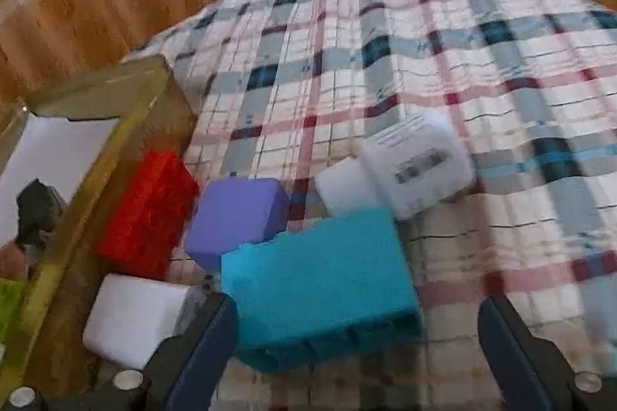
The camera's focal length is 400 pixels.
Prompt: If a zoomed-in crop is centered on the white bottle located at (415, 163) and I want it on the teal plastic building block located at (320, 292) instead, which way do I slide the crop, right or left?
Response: Left

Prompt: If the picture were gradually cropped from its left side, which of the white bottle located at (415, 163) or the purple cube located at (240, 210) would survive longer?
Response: The white bottle

